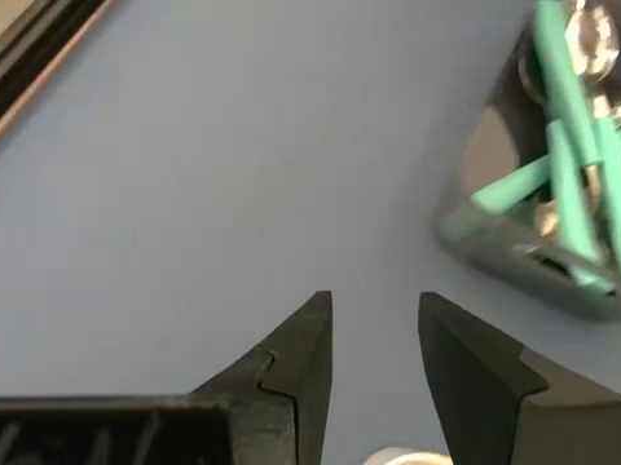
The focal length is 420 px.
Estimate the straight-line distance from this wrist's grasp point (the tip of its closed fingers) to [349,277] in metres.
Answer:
0.140

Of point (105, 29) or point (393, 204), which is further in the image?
point (105, 29)

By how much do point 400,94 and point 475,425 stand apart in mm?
254

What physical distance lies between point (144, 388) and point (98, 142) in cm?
16.1

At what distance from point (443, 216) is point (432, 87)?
9.8cm

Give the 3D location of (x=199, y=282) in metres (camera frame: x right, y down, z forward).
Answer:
(-0.064, 0.029, 0.251)

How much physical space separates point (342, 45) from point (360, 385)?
0.760ft

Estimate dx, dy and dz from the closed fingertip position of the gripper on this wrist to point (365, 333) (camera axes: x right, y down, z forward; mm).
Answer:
(14, 38, 128)

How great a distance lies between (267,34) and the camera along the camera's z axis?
1.012 ft

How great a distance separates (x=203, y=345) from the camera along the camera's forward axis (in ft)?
0.785

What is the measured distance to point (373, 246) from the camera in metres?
0.253

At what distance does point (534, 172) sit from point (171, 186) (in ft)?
0.738

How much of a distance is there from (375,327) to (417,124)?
138 mm

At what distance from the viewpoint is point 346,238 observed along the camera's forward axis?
256 millimetres

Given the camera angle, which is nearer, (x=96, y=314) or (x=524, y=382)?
(x=524, y=382)

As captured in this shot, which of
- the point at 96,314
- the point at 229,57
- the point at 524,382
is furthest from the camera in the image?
the point at 229,57

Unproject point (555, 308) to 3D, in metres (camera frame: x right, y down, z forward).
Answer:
(0.144, 0.044, 0.235)

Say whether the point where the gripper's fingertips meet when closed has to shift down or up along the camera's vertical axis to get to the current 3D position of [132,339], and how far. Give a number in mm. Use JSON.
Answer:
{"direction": "down", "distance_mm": 40}

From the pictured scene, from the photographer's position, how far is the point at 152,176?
275 mm

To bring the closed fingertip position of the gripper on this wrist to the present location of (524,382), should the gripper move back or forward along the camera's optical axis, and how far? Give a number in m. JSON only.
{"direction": "back", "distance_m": 0.049}

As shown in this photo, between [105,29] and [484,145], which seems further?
[105,29]

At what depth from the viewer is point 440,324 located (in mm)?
85

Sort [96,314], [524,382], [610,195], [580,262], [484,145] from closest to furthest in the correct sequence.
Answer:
[524,382]
[580,262]
[610,195]
[96,314]
[484,145]

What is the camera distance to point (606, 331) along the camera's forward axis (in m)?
0.229

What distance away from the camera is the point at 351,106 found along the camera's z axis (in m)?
0.285

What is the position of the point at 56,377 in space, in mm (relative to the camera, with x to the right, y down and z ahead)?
(-139, 80, 238)

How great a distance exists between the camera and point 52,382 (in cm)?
23.7
